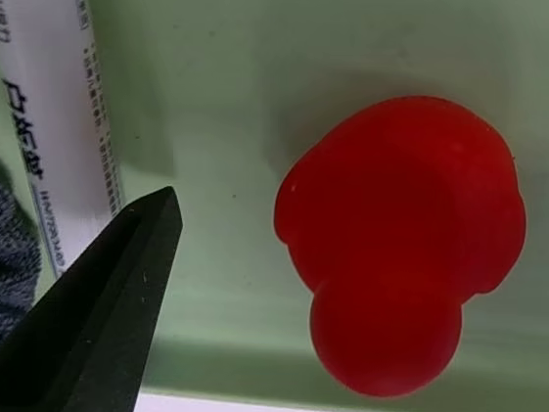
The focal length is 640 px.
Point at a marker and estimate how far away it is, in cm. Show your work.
Position in the image: (32, 74)
Endpoints: (3, 83), (97, 59)
Span in the image = sqrt((97 - 3)**2 + (83 - 59)**2) = 97 px
Real span ~ 1.6 cm
Depth = focal length * real span / span in the image = 640 * 1.6 / 97 = 10.6 cm
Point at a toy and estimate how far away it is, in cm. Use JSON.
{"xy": [401, 238], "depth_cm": 10.4}
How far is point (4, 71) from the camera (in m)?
0.105
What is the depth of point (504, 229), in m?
0.112
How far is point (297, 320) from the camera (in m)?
0.158
